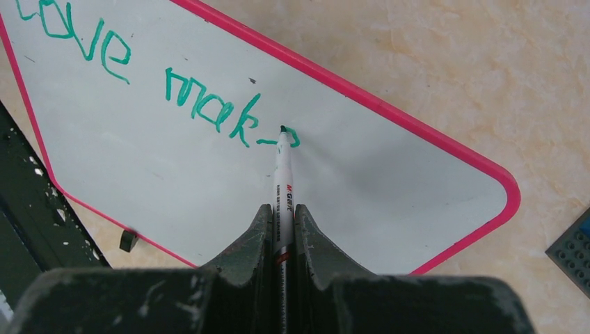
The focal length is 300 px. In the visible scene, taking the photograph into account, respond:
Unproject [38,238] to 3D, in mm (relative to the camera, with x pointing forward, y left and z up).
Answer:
(367, 317, -85)

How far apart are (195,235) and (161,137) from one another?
118mm

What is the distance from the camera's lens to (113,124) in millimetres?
236

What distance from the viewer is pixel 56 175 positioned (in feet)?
1.06

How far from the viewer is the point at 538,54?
1.280 ft

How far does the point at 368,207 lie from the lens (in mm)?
194

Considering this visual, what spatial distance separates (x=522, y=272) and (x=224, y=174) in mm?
395

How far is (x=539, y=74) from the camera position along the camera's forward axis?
38.9 cm

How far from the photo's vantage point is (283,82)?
0.16 metres

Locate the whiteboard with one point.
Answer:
(209, 188)

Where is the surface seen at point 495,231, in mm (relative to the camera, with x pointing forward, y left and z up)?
(378, -255, -79)

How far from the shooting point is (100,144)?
0.26 metres

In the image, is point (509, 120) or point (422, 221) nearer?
point (422, 221)

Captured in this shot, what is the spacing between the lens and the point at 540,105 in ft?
1.27

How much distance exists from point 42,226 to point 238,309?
1.469ft

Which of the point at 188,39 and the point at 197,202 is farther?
the point at 197,202

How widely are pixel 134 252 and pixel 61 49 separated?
0.25 m

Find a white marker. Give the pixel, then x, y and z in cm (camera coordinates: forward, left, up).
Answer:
(284,188), at (14.4, 0.5, -0.9)

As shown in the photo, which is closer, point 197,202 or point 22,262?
point 197,202
